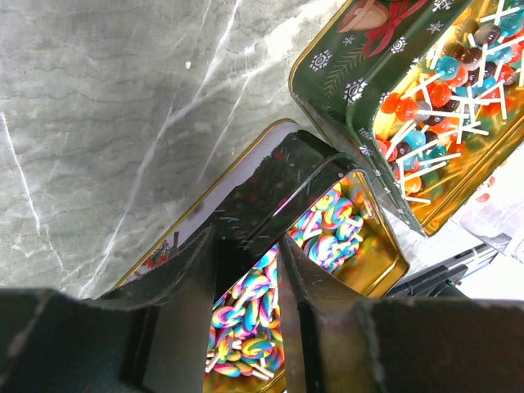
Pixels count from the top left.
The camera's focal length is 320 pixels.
L/R of the rainbow lollipop at pixel x=224, y=339 w.r.t. gripper - left
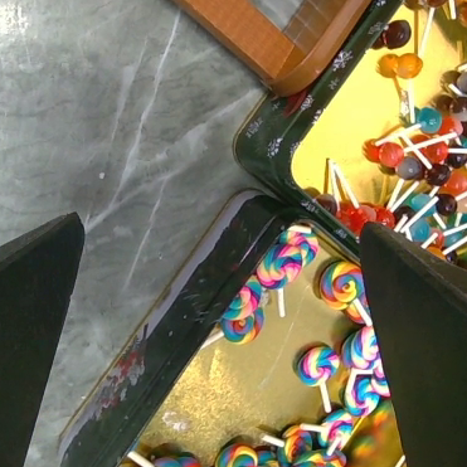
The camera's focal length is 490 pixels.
L/R of the rainbow lollipop at pixel x=320, y=363 w.r.t. gripper - right
